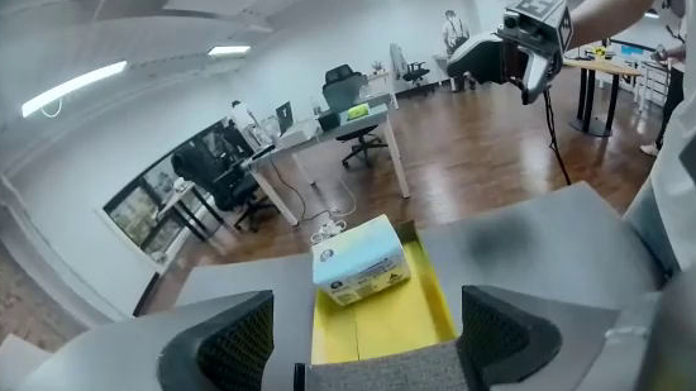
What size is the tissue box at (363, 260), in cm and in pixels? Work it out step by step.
Real size ≈ 12.7 cm
Edge pixels: (314, 282), (400, 245)
Size in pixels = sqrt((400 - 314)^2 + (282 - 245)^2) = 94 px
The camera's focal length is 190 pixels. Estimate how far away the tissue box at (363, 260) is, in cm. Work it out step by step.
Depth = focal length * real size / size in pixels = 190 * 12.7 / 94 = 25.7 cm
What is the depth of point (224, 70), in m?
3.185
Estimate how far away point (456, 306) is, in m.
0.239
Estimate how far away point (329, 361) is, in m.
0.214
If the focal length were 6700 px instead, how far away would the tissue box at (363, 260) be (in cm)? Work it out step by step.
Depth = focal length * real size / size in pixels = 6700 * 12.7 / 94 = 905.2 cm
